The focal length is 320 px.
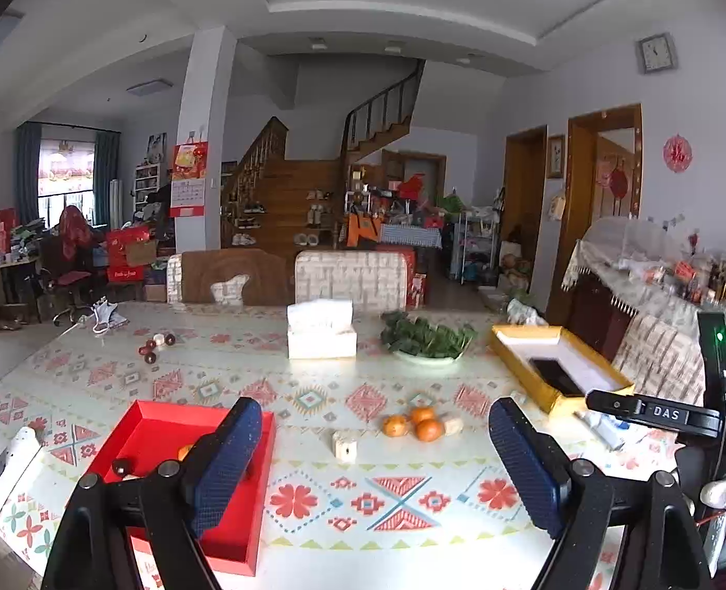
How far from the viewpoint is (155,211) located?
2.521 m

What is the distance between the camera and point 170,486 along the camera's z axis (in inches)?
2.41

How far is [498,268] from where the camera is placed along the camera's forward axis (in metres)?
3.912

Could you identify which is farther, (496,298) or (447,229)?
(447,229)

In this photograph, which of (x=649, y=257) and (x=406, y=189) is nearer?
(x=649, y=257)

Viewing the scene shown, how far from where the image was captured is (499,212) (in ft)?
12.841

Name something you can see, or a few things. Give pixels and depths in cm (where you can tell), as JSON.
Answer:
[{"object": "square grey wall clock", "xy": [657, 52]}, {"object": "brown wooden staircase", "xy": [294, 191], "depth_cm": 413.7}]

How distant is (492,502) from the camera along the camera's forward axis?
0.298 meters

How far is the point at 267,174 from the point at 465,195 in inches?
124.66

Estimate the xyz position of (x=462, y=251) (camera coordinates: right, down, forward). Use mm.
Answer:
(1336, -597, 4137)

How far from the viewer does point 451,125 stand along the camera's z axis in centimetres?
448.6

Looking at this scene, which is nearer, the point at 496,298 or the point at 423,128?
the point at 496,298

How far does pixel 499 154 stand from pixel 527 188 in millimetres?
850

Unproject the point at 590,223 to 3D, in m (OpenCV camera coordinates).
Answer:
(2.209, -0.738, 2.496)

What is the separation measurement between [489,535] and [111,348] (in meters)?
0.826

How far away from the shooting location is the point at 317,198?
13.248 ft

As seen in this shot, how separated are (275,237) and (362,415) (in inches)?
140.80

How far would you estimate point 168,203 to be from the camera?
250.1 centimetres
